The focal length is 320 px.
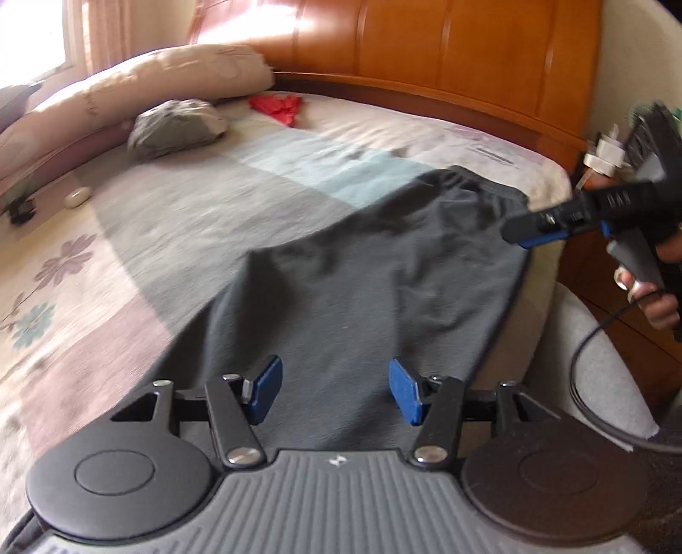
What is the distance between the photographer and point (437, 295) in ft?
0.845

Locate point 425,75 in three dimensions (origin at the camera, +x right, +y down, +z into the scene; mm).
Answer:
(222, -538, 651)

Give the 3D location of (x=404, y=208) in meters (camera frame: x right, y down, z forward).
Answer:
(0.074, -0.089, 0.340)

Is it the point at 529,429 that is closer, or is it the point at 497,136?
the point at 529,429

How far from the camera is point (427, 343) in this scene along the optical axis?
0.221 m

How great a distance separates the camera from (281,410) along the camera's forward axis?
0.181 m

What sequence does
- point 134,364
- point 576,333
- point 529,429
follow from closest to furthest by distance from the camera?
point 529,429
point 134,364
point 576,333

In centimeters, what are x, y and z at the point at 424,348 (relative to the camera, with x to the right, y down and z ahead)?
(6.2, 4.3, 21.8)

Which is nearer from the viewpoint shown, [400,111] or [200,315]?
[200,315]

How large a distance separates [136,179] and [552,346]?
63.9cm

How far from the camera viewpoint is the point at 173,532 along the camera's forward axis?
0.036 metres

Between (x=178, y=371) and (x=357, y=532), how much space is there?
7.43 inches

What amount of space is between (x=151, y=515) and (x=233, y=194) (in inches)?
15.47

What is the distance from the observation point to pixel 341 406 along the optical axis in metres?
0.181

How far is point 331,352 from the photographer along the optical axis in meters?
0.214

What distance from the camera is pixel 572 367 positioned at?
0.790 ft

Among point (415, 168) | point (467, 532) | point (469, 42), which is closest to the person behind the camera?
point (467, 532)

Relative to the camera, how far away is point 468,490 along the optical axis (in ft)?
0.155

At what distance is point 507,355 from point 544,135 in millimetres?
597

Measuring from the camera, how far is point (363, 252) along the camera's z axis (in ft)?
0.969

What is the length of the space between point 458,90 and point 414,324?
68.0cm

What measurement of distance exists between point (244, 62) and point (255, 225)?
78.6 centimetres

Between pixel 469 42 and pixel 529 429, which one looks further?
pixel 469 42
